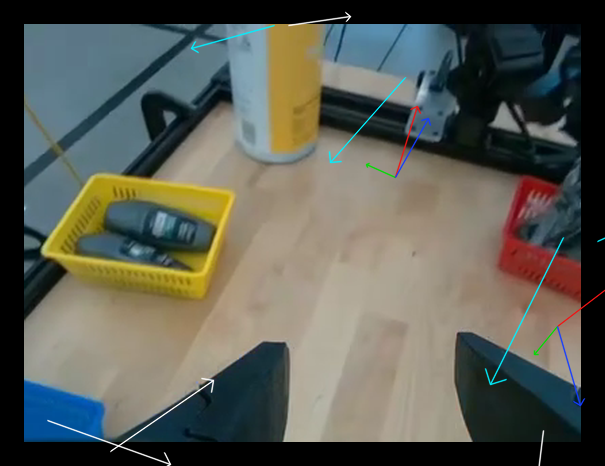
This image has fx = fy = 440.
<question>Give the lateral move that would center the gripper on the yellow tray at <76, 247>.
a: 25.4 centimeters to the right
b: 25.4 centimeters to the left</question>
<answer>b</answer>
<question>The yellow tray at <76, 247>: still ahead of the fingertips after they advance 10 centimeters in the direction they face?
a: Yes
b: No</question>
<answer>a</answer>
